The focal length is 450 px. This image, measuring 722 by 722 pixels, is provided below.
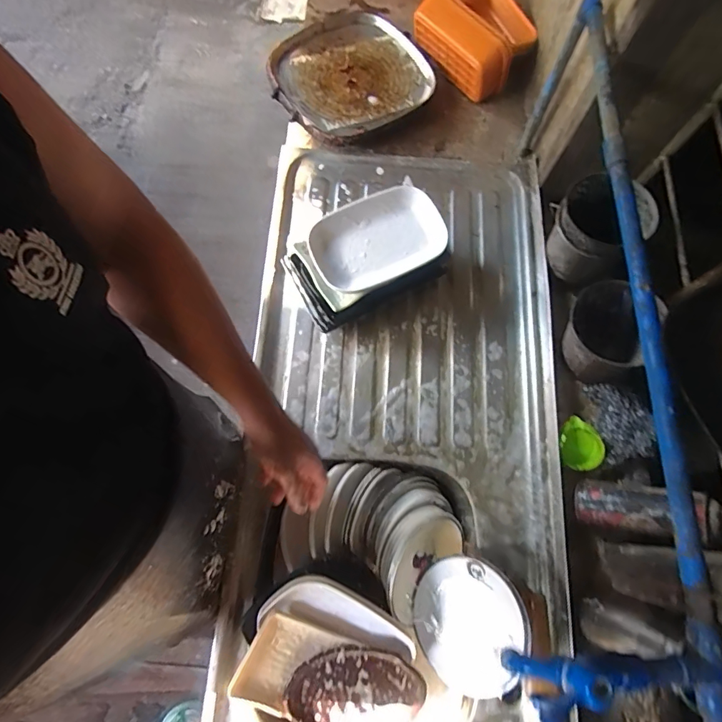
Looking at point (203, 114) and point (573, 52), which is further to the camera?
point (203, 114)

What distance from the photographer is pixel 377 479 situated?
734 millimetres

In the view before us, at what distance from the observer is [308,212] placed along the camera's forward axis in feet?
2.851

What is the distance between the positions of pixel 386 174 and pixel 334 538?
2.218 feet

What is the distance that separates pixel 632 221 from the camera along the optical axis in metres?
0.525

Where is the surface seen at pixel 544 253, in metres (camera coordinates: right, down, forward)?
(0.339, -0.198, 0.834)

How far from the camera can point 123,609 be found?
336 mm

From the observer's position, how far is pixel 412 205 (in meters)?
0.778

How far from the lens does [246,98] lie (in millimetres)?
1710

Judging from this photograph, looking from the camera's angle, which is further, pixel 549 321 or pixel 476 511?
pixel 549 321

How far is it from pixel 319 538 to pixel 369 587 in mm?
101

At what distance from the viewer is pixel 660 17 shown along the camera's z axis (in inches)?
22.98

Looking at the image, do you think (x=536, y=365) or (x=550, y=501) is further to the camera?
(x=536, y=365)

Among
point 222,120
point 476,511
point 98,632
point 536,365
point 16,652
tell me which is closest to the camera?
point 16,652

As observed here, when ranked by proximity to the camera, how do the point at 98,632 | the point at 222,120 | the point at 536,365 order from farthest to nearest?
the point at 222,120, the point at 536,365, the point at 98,632

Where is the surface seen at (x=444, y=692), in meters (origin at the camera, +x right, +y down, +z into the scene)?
(0.117, 0.465, 0.633)

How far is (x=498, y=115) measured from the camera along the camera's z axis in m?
0.957

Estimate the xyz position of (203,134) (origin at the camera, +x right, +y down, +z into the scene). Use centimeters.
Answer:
(-60.9, -87.8, 175.0)

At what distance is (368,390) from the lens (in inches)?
30.47

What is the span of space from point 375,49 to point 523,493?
933mm

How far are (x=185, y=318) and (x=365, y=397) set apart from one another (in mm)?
366

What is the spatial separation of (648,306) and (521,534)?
0.401 m

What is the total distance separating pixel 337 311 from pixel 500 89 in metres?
0.608
